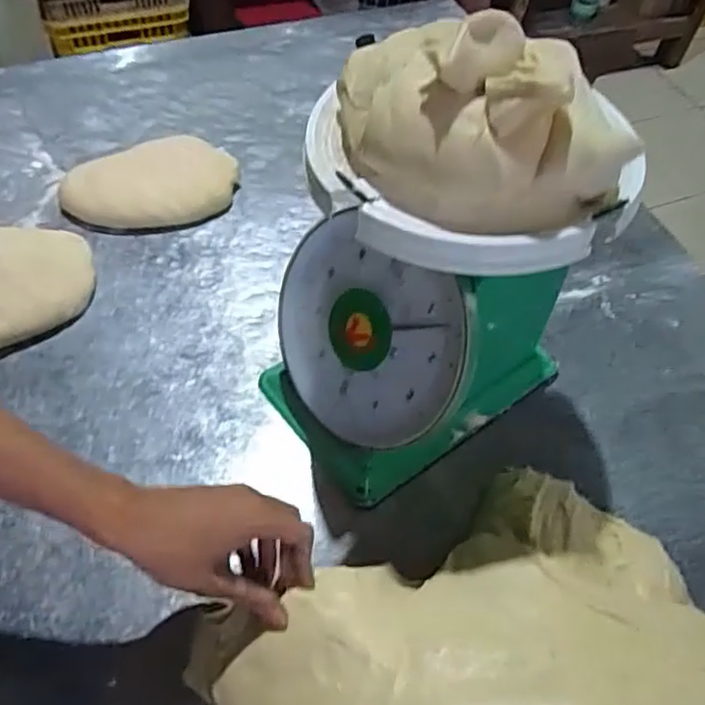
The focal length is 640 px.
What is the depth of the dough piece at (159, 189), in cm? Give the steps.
Endpoints: (57, 197), (239, 173)
True size ~ 21.9 cm
Size in pixels = sqrt((239 - 57)**2 + (197 - 173)**2) = 184 px
Depth = focal length * true size / size in pixels = 640 * 21.9 / 184 = 76.2 cm
